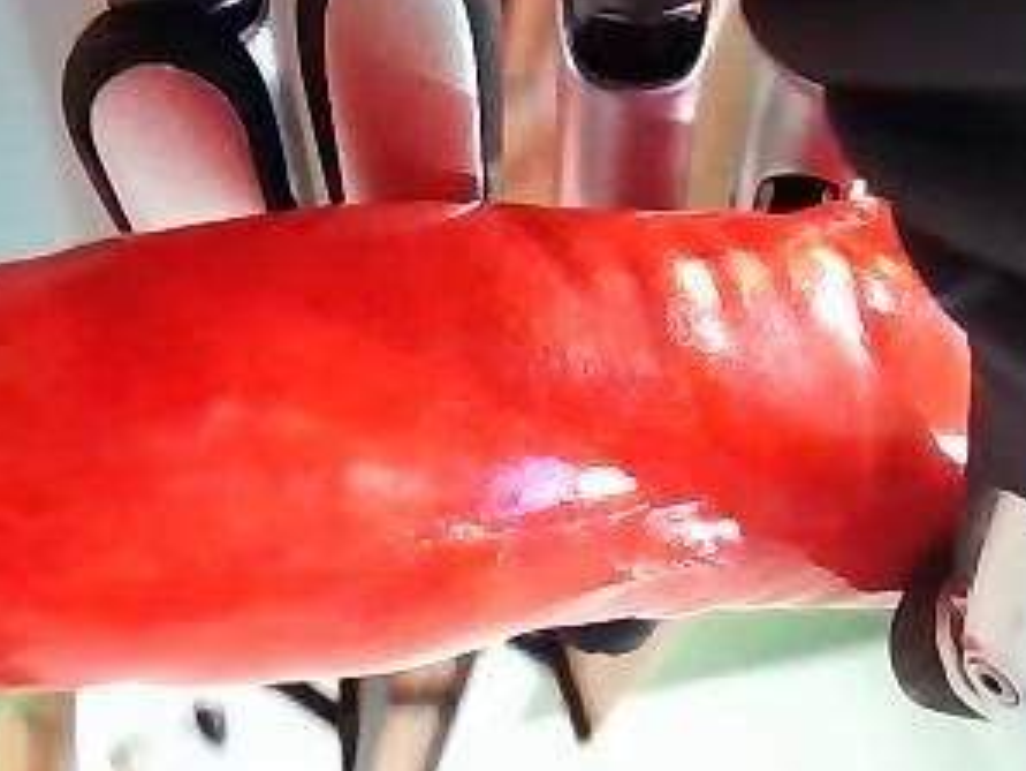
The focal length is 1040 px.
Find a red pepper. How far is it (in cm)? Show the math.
Location: (354, 433)
Endpoints: (167, 238), (216, 677)
Span in pixels = √((216 - 167)² + (677 - 238)²) = 442 px
Real span ≈ 4.1 cm
Distance = focal length × real span / span in pixels = 1040 × 4.1 / 442 = 9.6 cm
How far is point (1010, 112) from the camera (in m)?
0.062
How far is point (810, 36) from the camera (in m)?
0.065
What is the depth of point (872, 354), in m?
0.114
